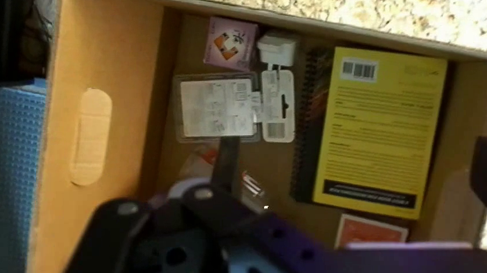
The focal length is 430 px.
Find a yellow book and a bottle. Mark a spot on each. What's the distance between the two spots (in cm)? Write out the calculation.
Yellow book: pixel (379, 130), depth: about 54.7 cm
Bottle: pixel (253, 190), depth: about 58.2 cm
Gap in the image plane: about 18.5 cm
Depth gap = 58.2 - 54.7 = 3.5 cm
Straight-line distance = sqrt(gap in the image plane^2 + depth gap^2) = sqrt(18.5^2 + 3.5^2) = 18.8 cm
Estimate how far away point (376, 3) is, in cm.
57.0
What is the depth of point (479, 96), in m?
0.403
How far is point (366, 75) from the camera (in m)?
0.541
